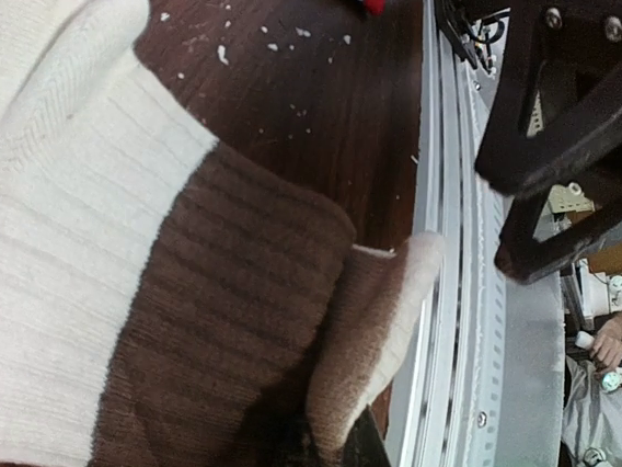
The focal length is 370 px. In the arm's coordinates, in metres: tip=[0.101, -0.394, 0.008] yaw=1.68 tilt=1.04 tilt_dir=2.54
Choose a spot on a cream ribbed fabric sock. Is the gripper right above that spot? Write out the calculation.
Cream ribbed fabric sock: pixel (153, 280)
Going straight down, the gripper lands at: (310, 413)
Error right in the image ≈ -0.049 m
Error up in the image ≈ 0.034 m
Image right, in the arm's axes = (cos(yaw), sin(yaw)) = (cos(1.68), sin(1.68)) = (-0.109, 0.994)
Image up, in the arm's axes = (-sin(yaw), cos(yaw)) = (-0.994, -0.109)
Move = error right × image right + error up × image up = -0.049 × (-0.109, 0.994) + 0.034 × (-0.994, -0.109) = (-0.028, -0.052) m
Target = tip + move = (0.101, -0.394) + (-0.028, -0.052) = (0.073, -0.446) m
Distance to move = √((-0.028)² + (-0.052)²) = 0.059 m
Lined up (within 0.02 m)? 0.059 ≥ 0.02, so no
